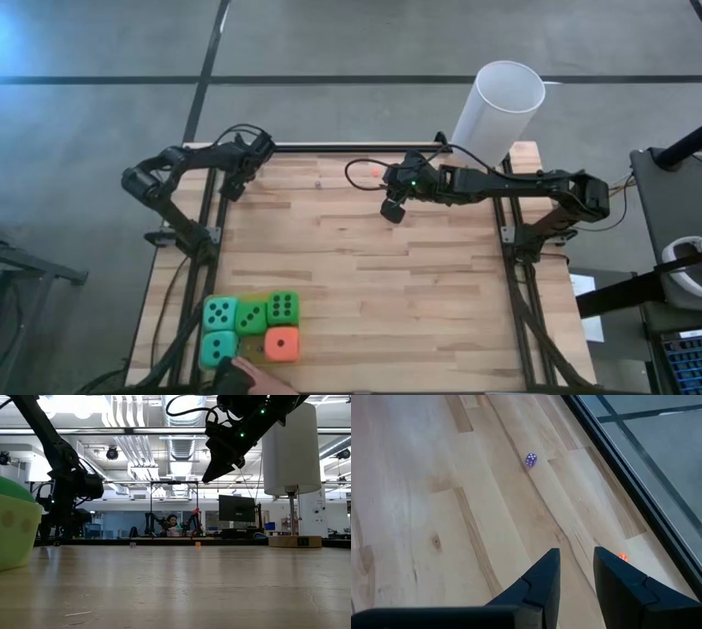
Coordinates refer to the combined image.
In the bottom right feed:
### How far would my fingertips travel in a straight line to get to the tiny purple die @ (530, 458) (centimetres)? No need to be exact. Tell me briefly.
About 26 cm.

